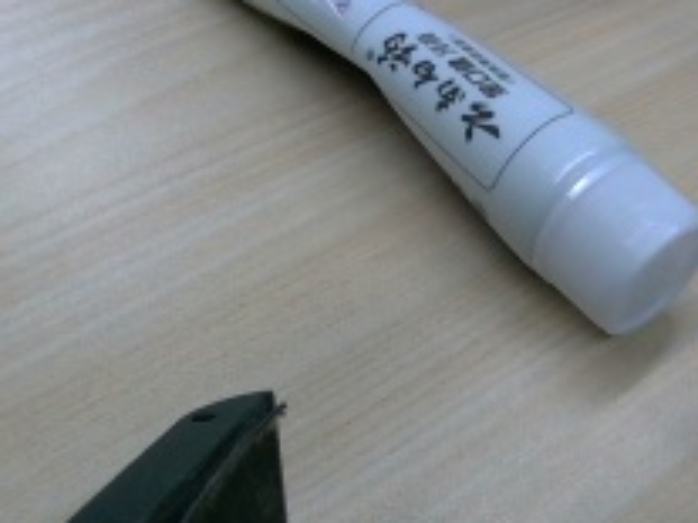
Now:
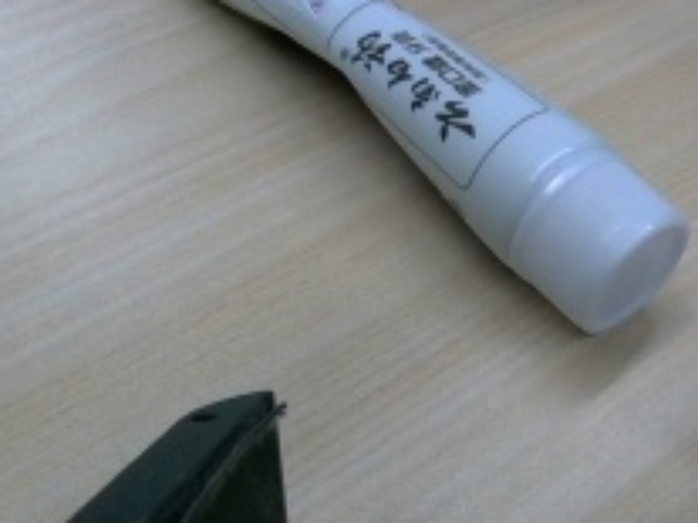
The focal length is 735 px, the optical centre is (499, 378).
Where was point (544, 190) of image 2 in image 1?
[569, 192]
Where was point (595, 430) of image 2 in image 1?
[616, 431]
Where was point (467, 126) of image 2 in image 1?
[491, 127]
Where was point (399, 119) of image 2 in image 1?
[424, 120]
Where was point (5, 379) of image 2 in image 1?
[30, 374]
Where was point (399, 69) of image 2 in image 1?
[425, 70]
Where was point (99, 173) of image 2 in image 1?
[123, 171]
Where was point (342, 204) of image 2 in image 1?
[364, 203]
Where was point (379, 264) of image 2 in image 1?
[401, 264]
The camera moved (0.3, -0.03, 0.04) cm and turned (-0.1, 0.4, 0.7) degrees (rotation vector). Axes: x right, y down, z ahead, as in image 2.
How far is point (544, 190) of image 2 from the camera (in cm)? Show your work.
Same point in image 1: (569, 192)
Lens distortion: small
Corrected for the turn = (569, 192) rotated by (0.1, -0.4, -0.7) degrees = (562, 190)
Disparity in x = 562 - 544 = 18 px
Pixels from centre = 562 - 499 = 63 px
Depth = (focal length × move right - pixels from centre × move ahead) / disparity = (735 × 0.3 - 63 × 0.04) / 18 = (220.5 - 2.52) / 18 = 217.98 / 18 = 12.1 cm
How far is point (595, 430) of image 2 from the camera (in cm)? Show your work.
Same point in image 1: (616, 431)
Lens distortion: small
Corrected for the turn = (616, 431) rotated by (0.1, -0.4, -0.7) degrees = (611, 428)
Disparity in x = 611 - 595 = 16 px
Pixels from centre = 611 - 499 = 112 px
Depth = (focal length × move right - pixels from centre × move ahead) / disparity = (735 × 0.3 - 112 × 0.04) / 16 = (220.5 - 4.48) / 16 = 216.02 / 16 = 13.5 cm
